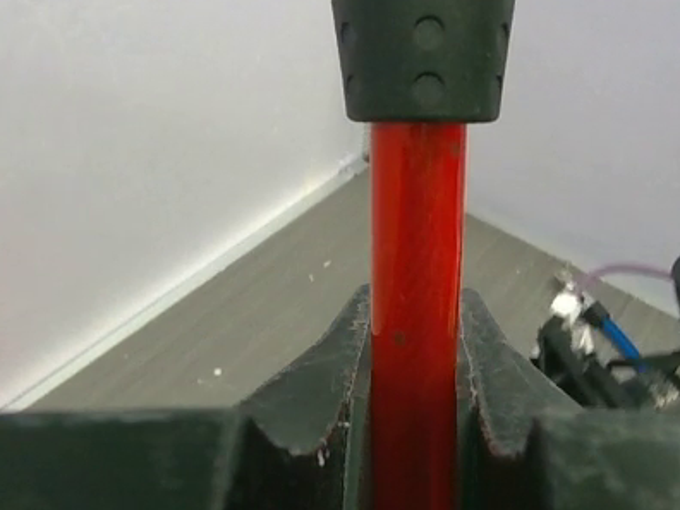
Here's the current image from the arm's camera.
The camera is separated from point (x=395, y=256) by 9.0 centimeters.
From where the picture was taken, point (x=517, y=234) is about 87.7 centimeters away.
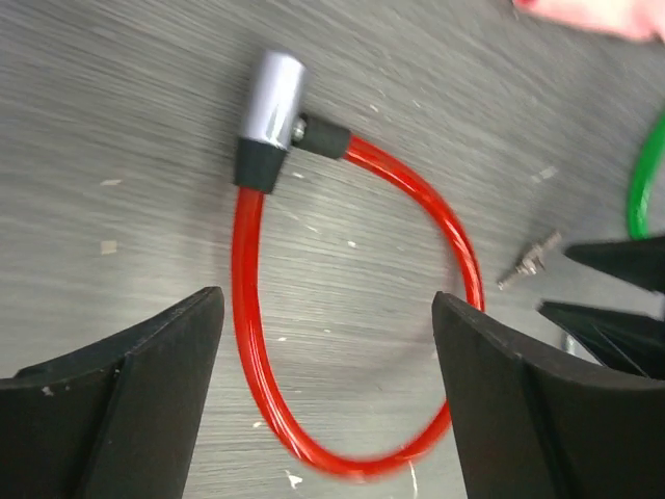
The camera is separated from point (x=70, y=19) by 16.0 centimeters.
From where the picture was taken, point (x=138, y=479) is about 8.6 centimeters away.
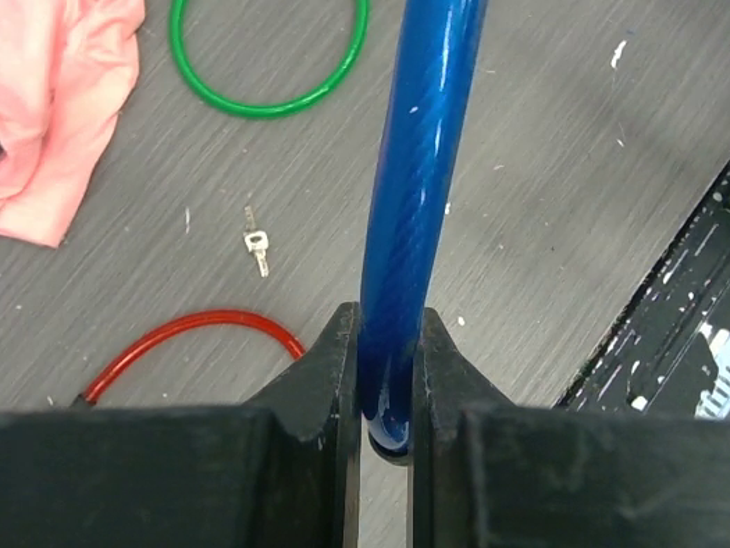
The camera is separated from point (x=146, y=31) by 52.2 centimeters.
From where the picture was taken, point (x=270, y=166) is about 51.5 centimeters away.
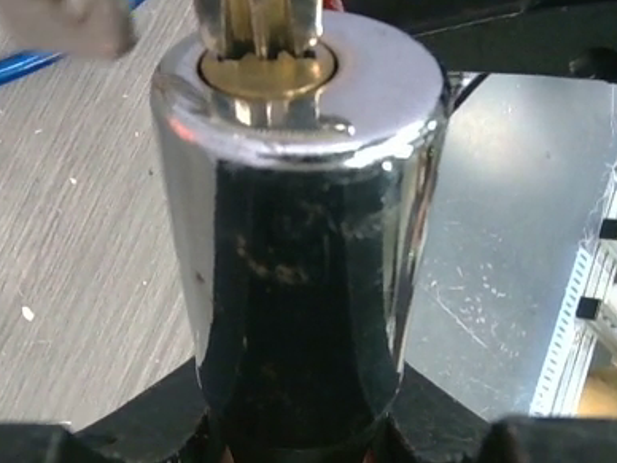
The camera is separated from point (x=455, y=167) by 60.5 centimeters.
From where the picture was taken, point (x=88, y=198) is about 36.9 centimeters away.
